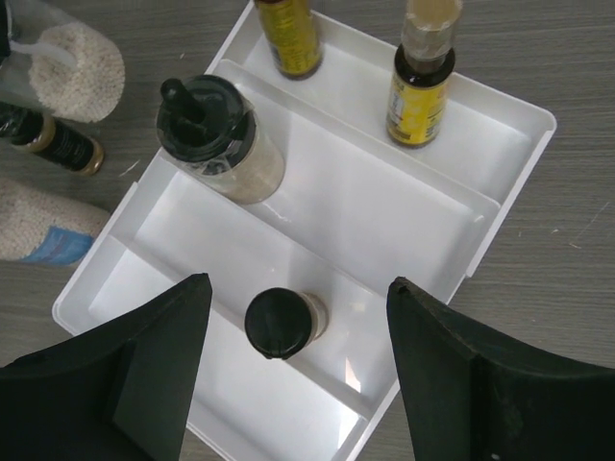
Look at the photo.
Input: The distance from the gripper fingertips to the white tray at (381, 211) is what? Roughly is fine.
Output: It's 0.21 meters.
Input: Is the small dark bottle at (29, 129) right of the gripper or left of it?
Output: The answer is left.
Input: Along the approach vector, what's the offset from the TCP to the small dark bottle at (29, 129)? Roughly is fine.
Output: Around 0.19 meters to go.
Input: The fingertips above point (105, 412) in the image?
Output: Yes.
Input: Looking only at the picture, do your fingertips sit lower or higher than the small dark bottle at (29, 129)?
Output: The fingertips are lower in the picture.
